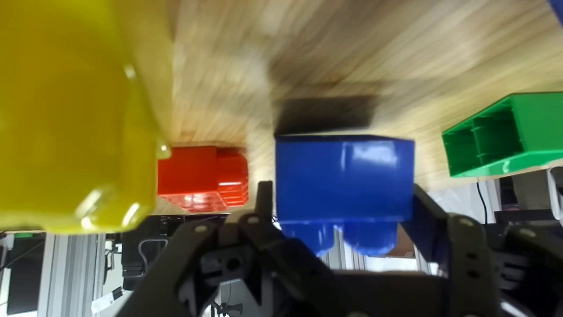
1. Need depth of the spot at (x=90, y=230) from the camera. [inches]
Depth: 3 in.
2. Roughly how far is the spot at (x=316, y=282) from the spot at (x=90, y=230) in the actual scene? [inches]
It's about 2 in.
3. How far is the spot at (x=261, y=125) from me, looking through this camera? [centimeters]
Its depth is about 18 cm.
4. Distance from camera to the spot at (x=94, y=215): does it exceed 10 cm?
nope
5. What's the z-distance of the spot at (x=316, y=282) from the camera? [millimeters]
That's 82 mm.
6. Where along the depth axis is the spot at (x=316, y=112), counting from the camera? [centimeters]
Approximately 16 cm.
